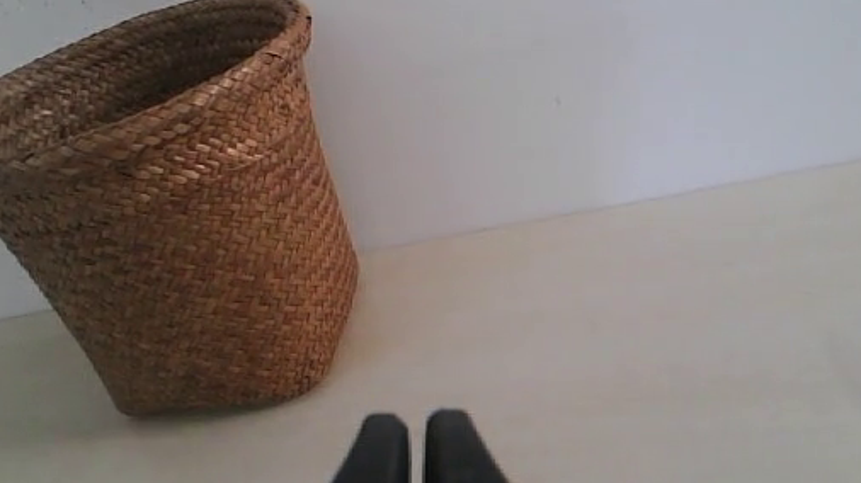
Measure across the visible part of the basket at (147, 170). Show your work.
Actual size ≈ 31.4 cm
Opposite edges: (98, 33), (170, 409)
Size in pixels = √((170 − 98)² + (409 − 33)²) = 383 px
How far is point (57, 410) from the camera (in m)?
0.689
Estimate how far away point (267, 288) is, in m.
0.564
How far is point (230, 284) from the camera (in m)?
0.548
